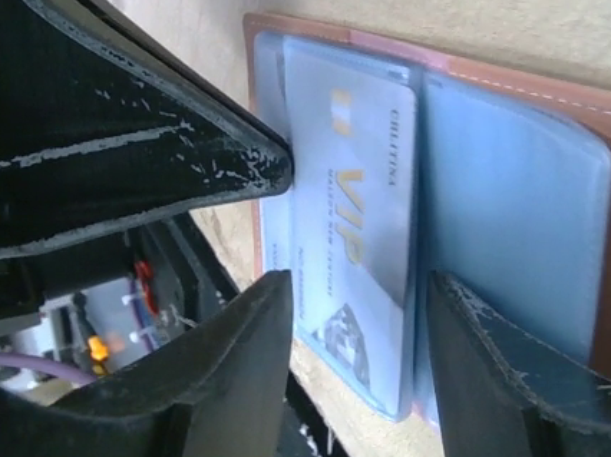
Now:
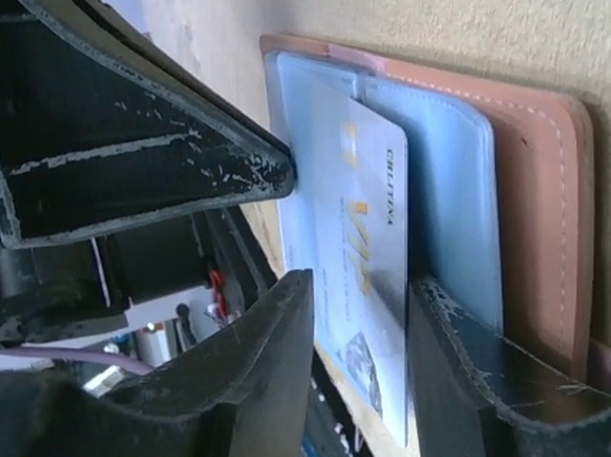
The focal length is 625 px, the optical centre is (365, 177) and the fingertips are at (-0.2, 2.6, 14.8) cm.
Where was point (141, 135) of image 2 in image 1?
[126, 128]
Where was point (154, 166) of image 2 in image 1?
[139, 163]
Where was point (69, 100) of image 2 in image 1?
[41, 89]
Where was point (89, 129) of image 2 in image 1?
[64, 122]
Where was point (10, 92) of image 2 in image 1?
out of view
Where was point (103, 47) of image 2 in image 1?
[88, 28]
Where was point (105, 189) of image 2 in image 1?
[82, 190]
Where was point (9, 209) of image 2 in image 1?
out of view
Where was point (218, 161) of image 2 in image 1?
[212, 156]
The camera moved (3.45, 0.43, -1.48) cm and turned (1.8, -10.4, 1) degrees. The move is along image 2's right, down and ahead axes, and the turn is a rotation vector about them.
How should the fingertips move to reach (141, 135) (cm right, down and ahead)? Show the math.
In image 1: (126, 128)
Lens distortion: small
Without the rotation = (126, 128) rotated by (-1.8, 10.4, -1) degrees = (249, 153)
Shift in x = 249 - 141 = 108 px
Pixels from centre = 249 - 365 = -116 px
Depth = (focal length · move right - pixels from centre · move ahead) / shift = (625 · 3.45 - (-116) · (-1.48)) / 108 = (2156.25 - 171.68) / 108 = 1984.57 / 108 = 18.4 cm
Right of the camera = (x - centre x) · depth / focal length = (141 - 365) · 18.4 / 625 = -6.6 cm
Down from the camera = (y - centre y) · depth / focal length = (135 - 177) · 18.4 / 625 = -1.2 cm
Offset = (right, down, depth) - fingertips = (-6.6, -1.2, 18.4) - (-0.2, 2.6, 14.8) = (-6.4, -3.8, 3.6) cm
Between the fingers? no
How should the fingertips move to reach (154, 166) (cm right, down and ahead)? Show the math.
In image 1: (139, 163)
Lens distortion: small
Without the rotation = (139, 163) rotated by (-1.8, 10.4, -1) degrees = (261, 186)
Shift in x = 261 - 154 = 107 px
Pixels from centre = 261 - 365 = -104 px
Depth = (focal length · move right - pixels from centre · move ahead) / shift = (625 · 3.45 - (-104) · (-1.48)) / 107 = (2156.25 - 153.92) / 107 = 2002.33 / 107 = 18.7 cm
Right of the camera = (x - centre x) · depth / focal length = (154 - 365) · 18.7 / 625 = -6.3 cm
Down from the camera = (y - centre y) · depth / focal length = (166 - 177) · 18.7 / 625 = -0.3 cm
Offset = (right, down, depth) - fingertips = (-6.3, -0.3, 18.7) - (-0.2, 2.6, 14.8) = (-6.1, -2.9, 3.9) cm
Between the fingers? no
